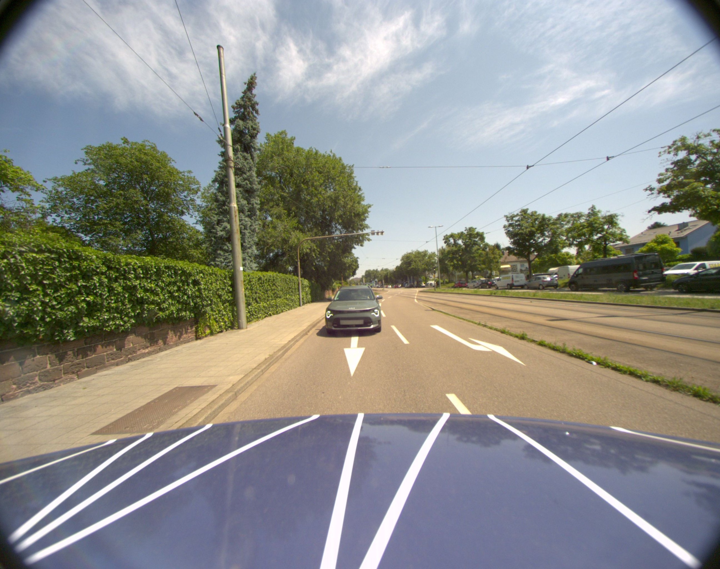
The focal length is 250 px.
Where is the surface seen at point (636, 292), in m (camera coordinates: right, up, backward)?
(19.50, -0.34, -17.94)

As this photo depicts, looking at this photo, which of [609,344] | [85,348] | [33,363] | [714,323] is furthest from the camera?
[714,323]

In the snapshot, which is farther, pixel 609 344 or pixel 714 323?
pixel 714 323

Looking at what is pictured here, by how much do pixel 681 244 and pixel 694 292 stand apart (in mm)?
51978

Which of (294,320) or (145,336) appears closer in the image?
(145,336)

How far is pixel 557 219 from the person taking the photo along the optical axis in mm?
28922

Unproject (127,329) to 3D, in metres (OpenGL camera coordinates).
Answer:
(-4.90, -0.88, -5.29)

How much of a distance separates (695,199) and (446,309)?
14.2 meters

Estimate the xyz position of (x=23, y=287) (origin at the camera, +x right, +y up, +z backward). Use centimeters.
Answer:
(-480, 0, -360)

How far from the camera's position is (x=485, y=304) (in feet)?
60.3

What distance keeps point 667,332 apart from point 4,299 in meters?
13.9

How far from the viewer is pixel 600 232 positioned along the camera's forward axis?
70.9 feet

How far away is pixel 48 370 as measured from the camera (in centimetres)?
409

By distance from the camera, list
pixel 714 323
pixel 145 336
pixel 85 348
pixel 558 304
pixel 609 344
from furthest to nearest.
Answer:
pixel 558 304
pixel 714 323
pixel 609 344
pixel 145 336
pixel 85 348

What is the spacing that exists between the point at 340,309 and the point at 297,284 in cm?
1237

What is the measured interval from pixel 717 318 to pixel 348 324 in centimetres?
1150

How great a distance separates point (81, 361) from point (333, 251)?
74.4 ft

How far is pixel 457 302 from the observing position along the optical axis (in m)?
21.5

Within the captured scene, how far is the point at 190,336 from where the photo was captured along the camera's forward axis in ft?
24.6

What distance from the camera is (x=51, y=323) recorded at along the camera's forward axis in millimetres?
3988

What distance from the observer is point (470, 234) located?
49066 millimetres

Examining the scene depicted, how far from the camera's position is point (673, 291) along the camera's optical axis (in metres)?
15.3

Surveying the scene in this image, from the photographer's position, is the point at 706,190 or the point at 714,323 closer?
the point at 714,323
